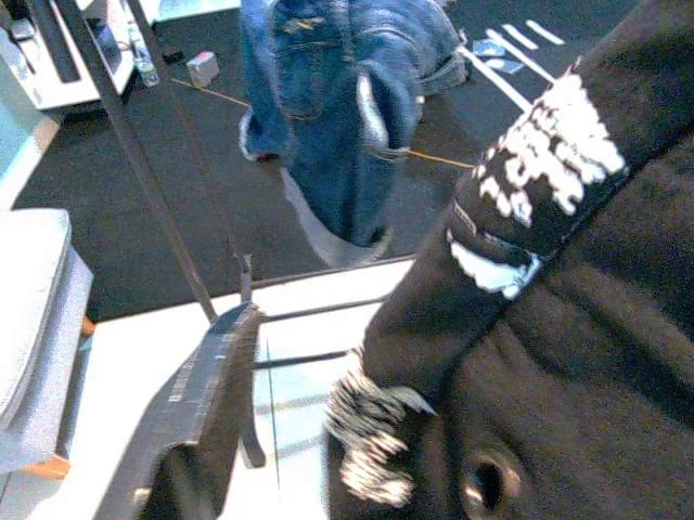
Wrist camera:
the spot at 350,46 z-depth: 12 in
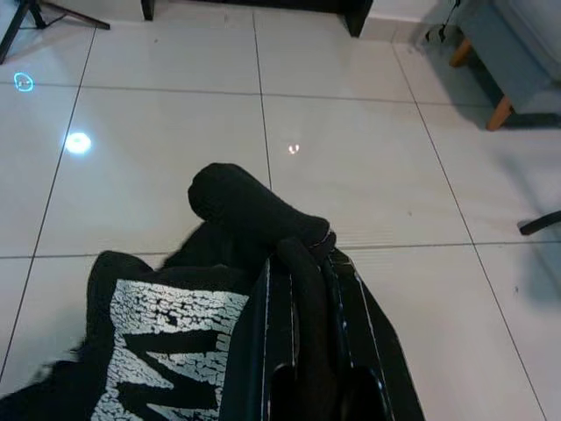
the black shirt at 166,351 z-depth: 5 in
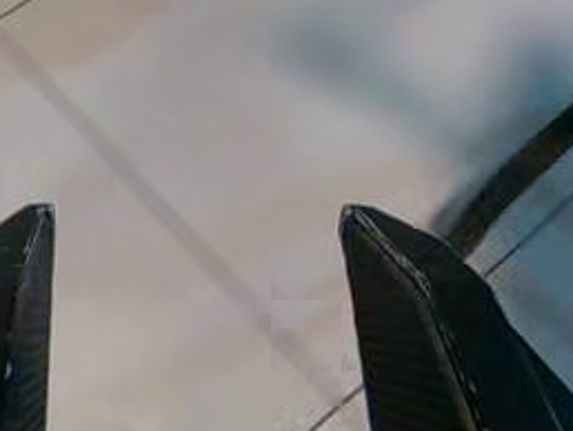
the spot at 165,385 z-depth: 31 in
